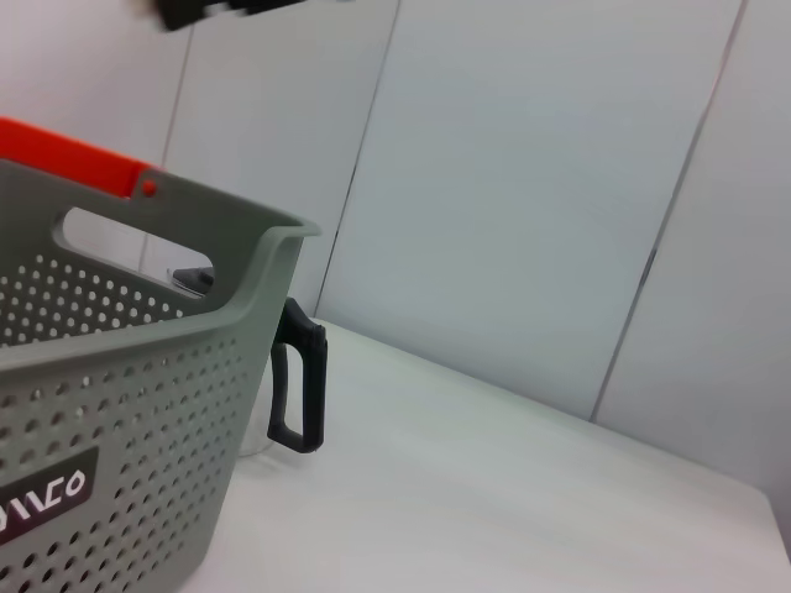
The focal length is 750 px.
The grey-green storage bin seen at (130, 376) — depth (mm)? 264
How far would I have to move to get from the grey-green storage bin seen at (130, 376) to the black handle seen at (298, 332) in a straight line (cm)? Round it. 25
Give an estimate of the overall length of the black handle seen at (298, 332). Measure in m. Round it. 0.10
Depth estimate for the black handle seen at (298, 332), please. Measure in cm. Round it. 51
